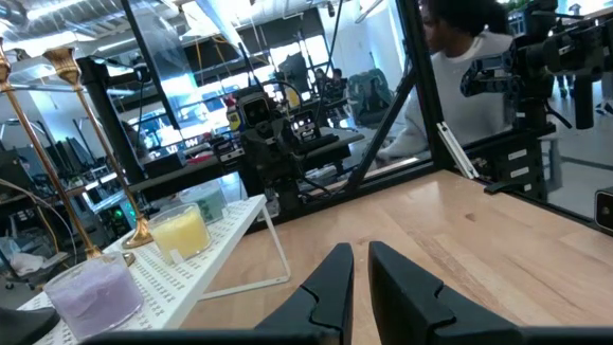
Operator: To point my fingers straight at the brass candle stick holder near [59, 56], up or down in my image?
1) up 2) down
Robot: 1
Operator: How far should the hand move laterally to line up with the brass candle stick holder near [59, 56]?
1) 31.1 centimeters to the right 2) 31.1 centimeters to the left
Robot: 2
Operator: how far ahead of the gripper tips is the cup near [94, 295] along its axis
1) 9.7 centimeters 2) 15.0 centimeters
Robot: 1
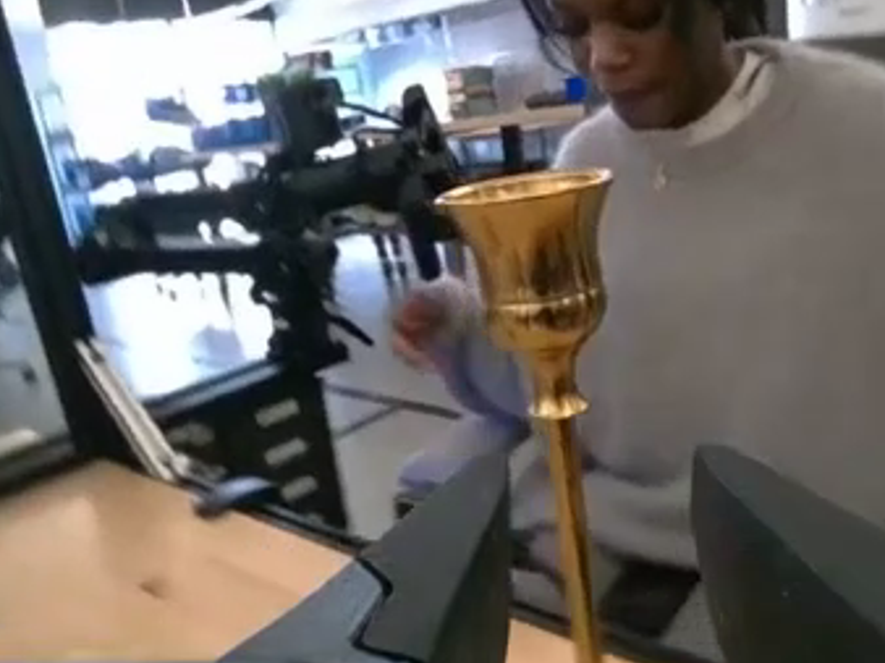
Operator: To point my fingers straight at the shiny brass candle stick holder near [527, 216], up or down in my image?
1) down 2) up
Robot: 2
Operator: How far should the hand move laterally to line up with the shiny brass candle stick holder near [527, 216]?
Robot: 0.8 centimeters to the left.
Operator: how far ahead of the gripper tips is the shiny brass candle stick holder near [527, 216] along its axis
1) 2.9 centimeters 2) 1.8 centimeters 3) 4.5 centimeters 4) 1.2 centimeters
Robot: 3
